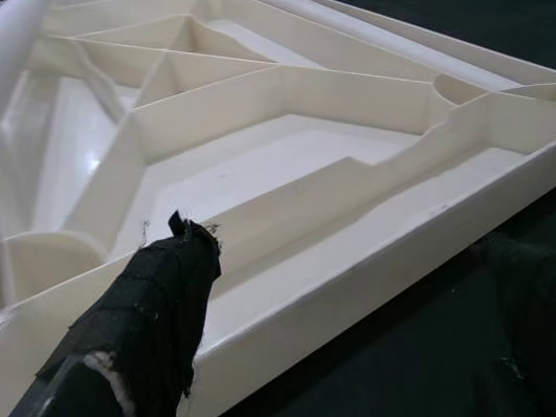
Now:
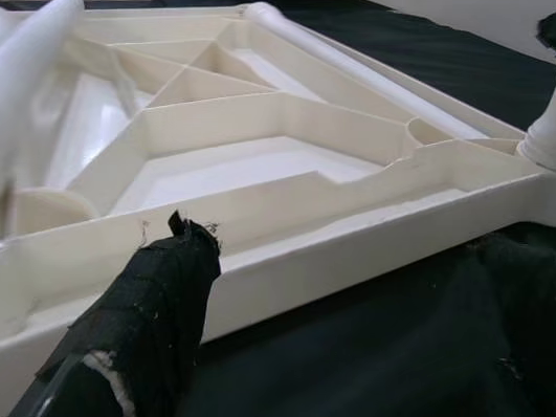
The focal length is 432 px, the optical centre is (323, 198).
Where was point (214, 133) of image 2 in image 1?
[213, 124]
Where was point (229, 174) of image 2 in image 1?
[240, 170]
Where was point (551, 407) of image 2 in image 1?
on the gripper
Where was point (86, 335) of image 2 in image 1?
on the gripper
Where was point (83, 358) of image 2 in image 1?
on the gripper
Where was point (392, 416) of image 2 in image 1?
out of view
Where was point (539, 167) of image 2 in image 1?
out of view
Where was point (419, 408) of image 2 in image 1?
out of view
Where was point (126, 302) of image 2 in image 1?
on the gripper
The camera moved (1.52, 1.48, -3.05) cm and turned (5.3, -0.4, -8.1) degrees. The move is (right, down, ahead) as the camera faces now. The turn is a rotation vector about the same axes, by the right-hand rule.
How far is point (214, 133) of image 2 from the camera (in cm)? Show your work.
Same point in image 1: (213, 124)
Lens distortion: small
Without the rotation = (213, 124) rotated by (-5.3, 0.4, 8.1) degrees = (226, 150)
Parallax in y = 150 - 133 = 17 px
Pixels from centre = 150 - 198 = -48 px
Depth = (focal length * move down - pixels from centre * move ahead) / parallax = (432 * 1.48 - (-48) * (-3.05)) / 17 = (639.36 - 146.4) / 17 = 492.96 / 17 = 29.0 cm
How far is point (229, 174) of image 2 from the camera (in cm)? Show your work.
Same point in image 1: (240, 170)
Lens distortion: small
Without the rotation = (240, 170) rotated by (-5.3, 0.4, 8.1) degrees = (245, 199)
Parallax in y = 199 - 174 = 25 px
Pixels from centre = 199 - 198 = 1 px
Depth = (focal length * move down - pixels from centre * move ahead) / parallax = (432 * 1.48 - 1 * (-3.05)) / 25 = (639.36 - (-3.05)) / 25 = 642.41 / 25 = 25.7 cm
